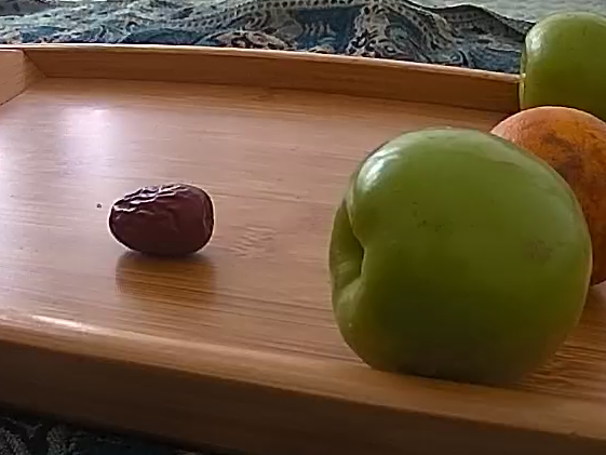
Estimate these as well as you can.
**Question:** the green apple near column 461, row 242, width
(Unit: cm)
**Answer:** The green apple near column 461, row 242: about 5.5 cm.

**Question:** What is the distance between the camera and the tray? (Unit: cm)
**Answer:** 33.6 cm.

